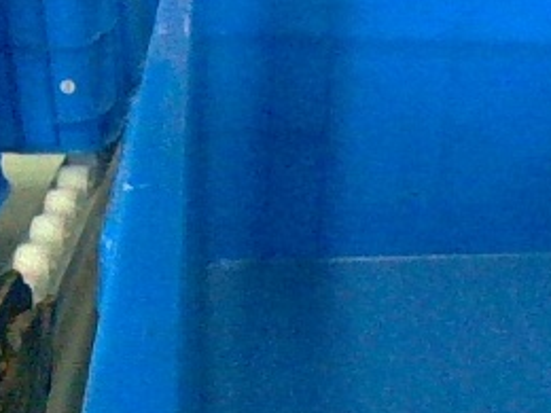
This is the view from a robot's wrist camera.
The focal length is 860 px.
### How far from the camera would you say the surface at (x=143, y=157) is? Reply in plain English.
Its depth is about 24.4 centimeters.

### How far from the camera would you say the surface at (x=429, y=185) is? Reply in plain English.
Its depth is about 46.3 centimeters.

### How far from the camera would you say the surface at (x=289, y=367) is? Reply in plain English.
Its depth is about 41.9 centimeters.

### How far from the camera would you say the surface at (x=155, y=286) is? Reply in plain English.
Its depth is about 19.0 centimeters.

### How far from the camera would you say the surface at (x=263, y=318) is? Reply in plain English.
Its depth is about 44.3 centimeters.

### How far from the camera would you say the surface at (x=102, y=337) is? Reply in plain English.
Its depth is about 17.6 centimeters.

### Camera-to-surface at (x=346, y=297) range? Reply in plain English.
About 45.8 centimeters.

